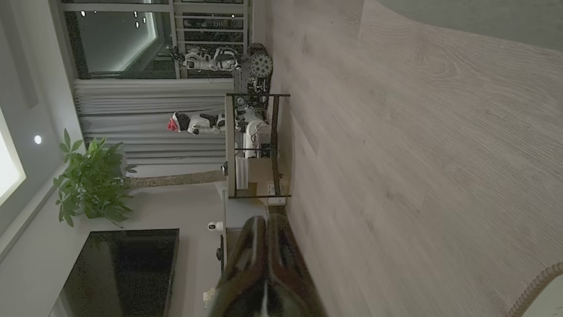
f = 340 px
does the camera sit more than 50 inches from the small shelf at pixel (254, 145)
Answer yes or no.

yes

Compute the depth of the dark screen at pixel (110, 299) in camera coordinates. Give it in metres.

approx. 2.414 metres

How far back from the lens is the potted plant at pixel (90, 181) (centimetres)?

approx. 350.3 centimetres

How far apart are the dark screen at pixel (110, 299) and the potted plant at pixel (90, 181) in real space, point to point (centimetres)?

approx. 152.9 centimetres

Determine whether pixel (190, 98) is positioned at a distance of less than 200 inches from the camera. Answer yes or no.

yes

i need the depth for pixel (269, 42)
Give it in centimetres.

approx. 348.2 centimetres

